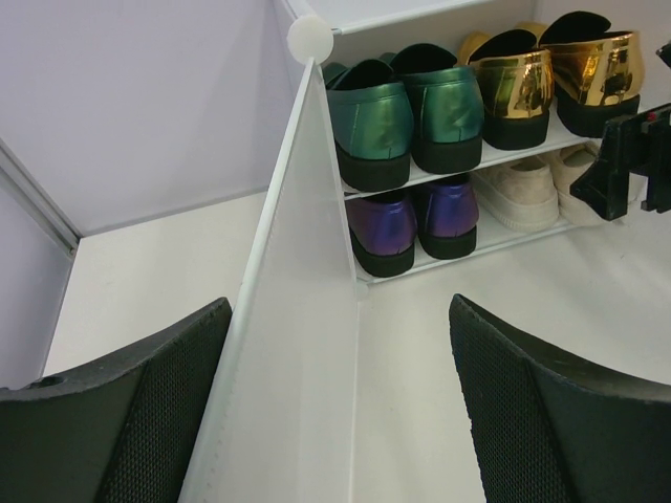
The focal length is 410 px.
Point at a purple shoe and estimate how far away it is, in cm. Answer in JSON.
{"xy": [446, 206], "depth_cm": 50.3}
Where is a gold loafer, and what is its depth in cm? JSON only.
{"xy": [514, 70], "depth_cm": 42.9}
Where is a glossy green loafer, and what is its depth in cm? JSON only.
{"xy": [369, 105], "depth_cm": 38.8}
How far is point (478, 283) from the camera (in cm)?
53.2
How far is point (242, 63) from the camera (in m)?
0.595
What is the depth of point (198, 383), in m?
0.113
